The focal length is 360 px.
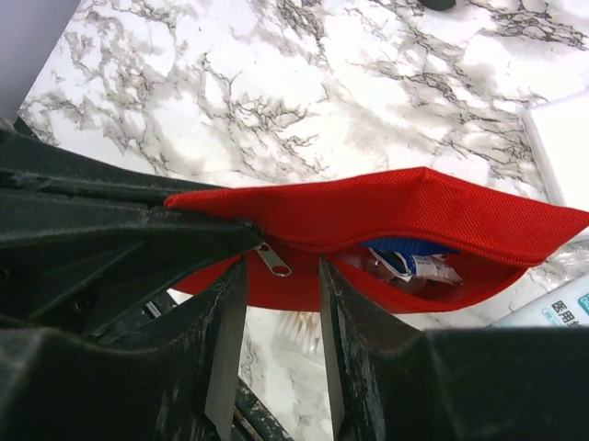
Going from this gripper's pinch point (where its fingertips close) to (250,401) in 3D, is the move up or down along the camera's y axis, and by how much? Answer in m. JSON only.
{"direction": "down", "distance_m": 0.141}

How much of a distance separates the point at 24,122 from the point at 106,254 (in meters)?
0.536

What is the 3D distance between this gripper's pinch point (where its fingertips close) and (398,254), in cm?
5.1

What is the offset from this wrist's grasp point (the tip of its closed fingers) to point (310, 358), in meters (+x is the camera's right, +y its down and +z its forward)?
(0.018, 0.096, 0.156)

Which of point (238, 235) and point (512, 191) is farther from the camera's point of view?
point (512, 191)

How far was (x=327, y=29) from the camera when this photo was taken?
337 mm

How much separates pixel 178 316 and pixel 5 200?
5.7cm

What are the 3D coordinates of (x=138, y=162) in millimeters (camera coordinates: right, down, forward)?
(-181, -69, 410)

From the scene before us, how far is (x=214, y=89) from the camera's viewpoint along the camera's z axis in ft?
1.245

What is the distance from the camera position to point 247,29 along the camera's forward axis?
14.67 inches

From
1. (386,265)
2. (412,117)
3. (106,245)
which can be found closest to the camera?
(106,245)

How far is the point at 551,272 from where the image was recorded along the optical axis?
246mm

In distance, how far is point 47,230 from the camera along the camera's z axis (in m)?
0.096

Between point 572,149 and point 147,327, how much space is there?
0.270 meters

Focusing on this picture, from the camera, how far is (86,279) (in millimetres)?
116

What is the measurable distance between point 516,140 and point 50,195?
0.289 m

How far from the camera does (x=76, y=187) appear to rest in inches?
4.11

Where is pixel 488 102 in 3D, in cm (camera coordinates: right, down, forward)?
(14.7, -9.3, 27.6)

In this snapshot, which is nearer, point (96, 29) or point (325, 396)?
point (325, 396)

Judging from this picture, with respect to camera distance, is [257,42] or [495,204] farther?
[257,42]

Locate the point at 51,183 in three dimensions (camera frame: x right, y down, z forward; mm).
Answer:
(-70, -11, 102)

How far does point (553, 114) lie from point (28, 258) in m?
0.299

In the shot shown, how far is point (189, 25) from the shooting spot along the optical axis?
1.329 feet

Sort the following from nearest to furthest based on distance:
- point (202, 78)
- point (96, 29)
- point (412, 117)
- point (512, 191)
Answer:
point (512, 191), point (412, 117), point (202, 78), point (96, 29)

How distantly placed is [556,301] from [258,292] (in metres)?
0.208

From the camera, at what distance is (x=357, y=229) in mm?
134

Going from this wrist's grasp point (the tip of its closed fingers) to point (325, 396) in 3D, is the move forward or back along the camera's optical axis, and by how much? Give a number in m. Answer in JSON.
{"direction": "forward", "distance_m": 0.148}
